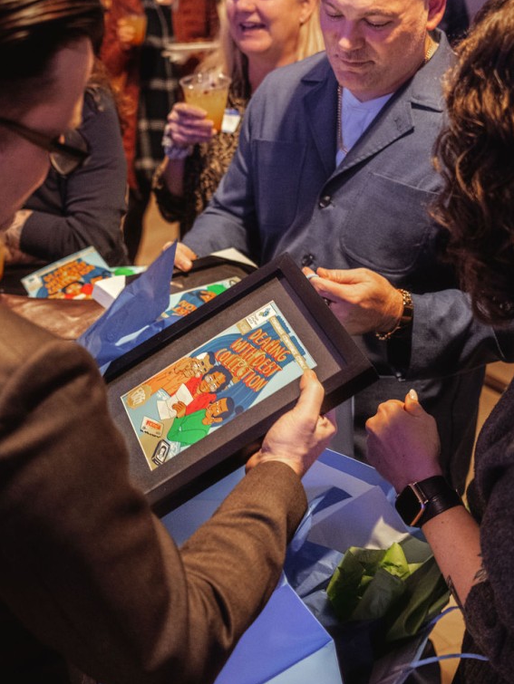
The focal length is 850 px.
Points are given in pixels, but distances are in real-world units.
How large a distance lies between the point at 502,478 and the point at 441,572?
0.27m

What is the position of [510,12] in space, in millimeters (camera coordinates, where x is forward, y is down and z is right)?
(1008, -397, 306)

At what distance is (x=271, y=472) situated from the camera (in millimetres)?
1086

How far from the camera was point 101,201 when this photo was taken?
8.18 feet

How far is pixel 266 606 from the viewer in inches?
45.4

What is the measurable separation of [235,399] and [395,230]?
750 mm

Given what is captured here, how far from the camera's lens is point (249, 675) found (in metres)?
1.15

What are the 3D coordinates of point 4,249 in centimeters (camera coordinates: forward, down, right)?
(233, -26, -70)

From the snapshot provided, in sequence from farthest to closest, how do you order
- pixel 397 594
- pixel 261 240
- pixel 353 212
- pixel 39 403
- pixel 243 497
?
pixel 261 240, pixel 353 212, pixel 397 594, pixel 243 497, pixel 39 403

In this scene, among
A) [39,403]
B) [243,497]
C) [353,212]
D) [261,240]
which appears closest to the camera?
[39,403]

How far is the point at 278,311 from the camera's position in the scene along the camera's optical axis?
52.2 inches

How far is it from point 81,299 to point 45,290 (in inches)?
5.3

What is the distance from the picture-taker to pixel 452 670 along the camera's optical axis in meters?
2.46

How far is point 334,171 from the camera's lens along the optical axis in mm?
1937

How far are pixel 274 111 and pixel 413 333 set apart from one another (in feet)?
2.37

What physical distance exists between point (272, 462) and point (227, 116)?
1707mm

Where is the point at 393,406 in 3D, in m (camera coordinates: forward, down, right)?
(1.37, 0.10, 0.22)

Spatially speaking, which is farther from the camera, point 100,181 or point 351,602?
point 100,181

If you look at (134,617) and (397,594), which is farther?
(397,594)

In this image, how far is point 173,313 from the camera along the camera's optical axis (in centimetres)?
163

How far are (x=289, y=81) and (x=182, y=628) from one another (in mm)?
1569

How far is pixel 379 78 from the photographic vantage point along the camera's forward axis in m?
1.82
